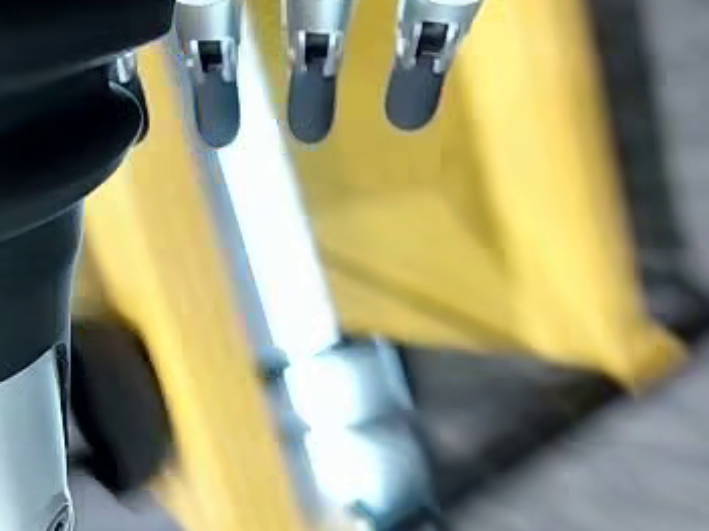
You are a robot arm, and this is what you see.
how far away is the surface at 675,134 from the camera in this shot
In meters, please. 0.668
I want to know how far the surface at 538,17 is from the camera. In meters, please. 0.515
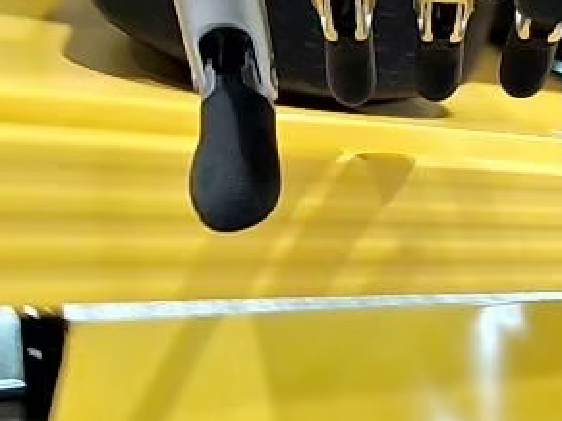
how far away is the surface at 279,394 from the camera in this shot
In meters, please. 0.538
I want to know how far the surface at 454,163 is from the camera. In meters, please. 0.155
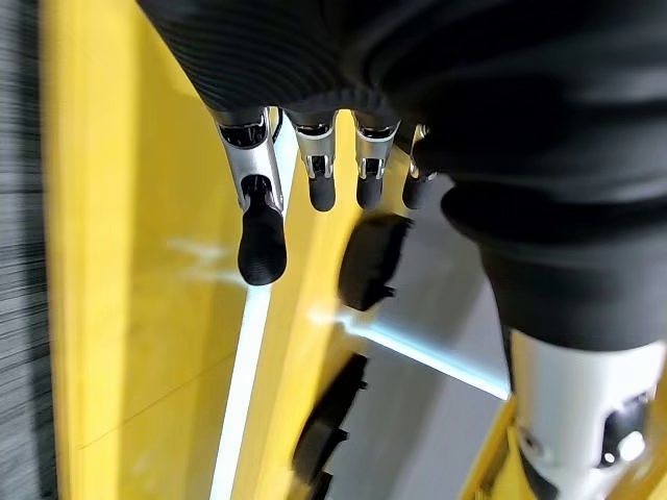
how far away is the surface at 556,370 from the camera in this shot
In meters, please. 0.064
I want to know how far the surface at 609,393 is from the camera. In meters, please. 0.061
